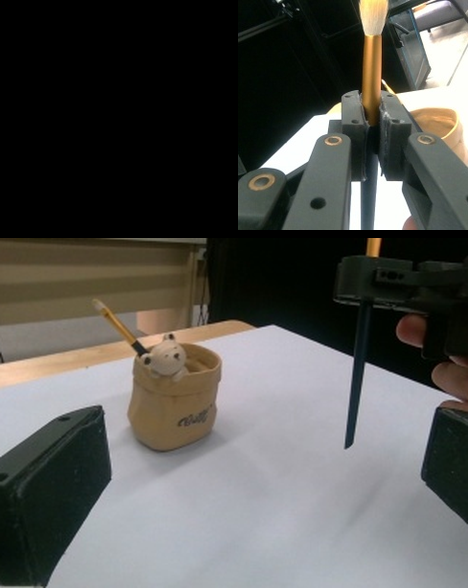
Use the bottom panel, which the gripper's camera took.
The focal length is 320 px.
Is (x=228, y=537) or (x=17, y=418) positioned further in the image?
(x=17, y=418)

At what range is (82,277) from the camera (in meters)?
1.476

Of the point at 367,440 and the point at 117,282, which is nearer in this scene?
the point at 367,440

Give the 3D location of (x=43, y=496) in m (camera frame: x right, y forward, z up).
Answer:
(-0.038, 0.062, -0.017)

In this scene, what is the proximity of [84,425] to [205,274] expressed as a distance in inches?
79.22

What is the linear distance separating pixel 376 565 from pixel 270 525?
79 mm

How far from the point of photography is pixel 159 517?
23.1 centimetres

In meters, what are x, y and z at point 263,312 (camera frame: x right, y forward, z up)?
(0.138, 1.459, 0.467)

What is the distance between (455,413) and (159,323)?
2308 mm

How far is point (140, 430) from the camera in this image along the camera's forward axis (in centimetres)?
28.3

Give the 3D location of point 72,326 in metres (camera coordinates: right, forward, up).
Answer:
(-1.187, 2.315, 0.640)

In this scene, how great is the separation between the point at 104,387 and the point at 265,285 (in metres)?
1.207

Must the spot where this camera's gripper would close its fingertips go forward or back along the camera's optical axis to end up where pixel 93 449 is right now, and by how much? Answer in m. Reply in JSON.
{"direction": "back", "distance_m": 0.032}

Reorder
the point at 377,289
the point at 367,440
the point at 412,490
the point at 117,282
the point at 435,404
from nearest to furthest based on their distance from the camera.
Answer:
1. the point at 377,289
2. the point at 412,490
3. the point at 367,440
4. the point at 435,404
5. the point at 117,282

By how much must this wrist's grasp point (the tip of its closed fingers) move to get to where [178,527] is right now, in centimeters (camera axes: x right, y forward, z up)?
(-4.8, 11.3, -7.5)

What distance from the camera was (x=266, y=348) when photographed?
547mm

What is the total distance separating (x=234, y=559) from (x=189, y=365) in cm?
18.7

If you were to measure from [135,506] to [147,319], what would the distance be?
7.502 ft

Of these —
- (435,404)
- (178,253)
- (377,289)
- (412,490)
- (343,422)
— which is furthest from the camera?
(178,253)

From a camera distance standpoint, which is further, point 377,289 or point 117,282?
point 117,282

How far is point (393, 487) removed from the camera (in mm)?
296

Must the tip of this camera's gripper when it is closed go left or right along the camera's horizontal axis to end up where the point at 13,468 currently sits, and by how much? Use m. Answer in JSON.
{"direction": "left", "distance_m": 0.050}

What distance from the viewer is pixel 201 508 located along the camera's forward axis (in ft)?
0.802

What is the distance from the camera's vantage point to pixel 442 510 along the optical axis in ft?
0.916

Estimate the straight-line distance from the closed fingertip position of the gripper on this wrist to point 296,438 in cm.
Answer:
23.4

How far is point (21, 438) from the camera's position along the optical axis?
0.278 m

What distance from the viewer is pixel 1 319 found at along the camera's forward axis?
1322 mm
